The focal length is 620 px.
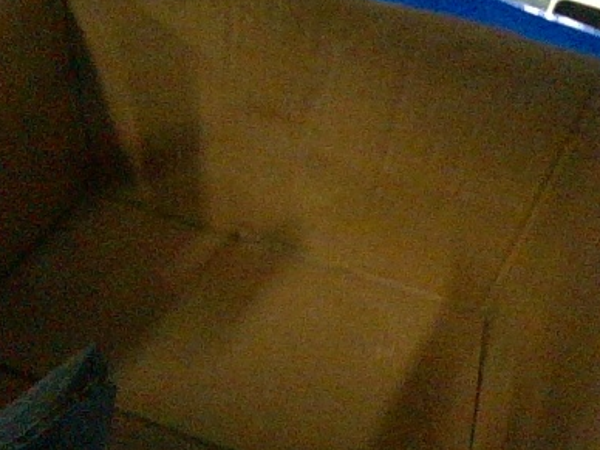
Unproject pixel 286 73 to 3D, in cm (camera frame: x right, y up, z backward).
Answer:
(-0.7, 8.4, -34.6)

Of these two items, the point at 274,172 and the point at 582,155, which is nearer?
the point at 582,155

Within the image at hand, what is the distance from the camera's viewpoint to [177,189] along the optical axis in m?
0.433

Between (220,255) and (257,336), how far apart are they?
0.226 ft

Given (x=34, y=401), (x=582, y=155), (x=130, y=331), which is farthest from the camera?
(x=130, y=331)

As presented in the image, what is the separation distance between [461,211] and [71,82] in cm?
25.4

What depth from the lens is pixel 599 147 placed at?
0.288 metres

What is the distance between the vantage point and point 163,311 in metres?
0.394

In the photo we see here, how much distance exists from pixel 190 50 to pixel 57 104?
3.79 inches

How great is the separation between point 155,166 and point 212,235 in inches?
2.44

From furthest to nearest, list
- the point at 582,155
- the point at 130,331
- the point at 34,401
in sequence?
the point at 130,331 > the point at 582,155 > the point at 34,401

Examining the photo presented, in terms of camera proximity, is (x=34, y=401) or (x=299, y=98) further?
(x=299, y=98)

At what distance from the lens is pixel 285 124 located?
14.49 inches

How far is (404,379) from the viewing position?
14.78 inches

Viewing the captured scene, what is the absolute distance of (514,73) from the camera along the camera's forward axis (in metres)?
0.309

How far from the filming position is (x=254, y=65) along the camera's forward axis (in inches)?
13.78

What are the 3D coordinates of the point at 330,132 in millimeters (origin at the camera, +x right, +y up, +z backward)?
(17, 54, -362)

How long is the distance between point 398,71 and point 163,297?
20.3cm

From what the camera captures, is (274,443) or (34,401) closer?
(34,401)

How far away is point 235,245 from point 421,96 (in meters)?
0.173

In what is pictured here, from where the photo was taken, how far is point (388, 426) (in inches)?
13.94

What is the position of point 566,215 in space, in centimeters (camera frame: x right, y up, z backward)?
(13.0, 0.5, -30.1)

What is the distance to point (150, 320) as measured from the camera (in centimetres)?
38.9
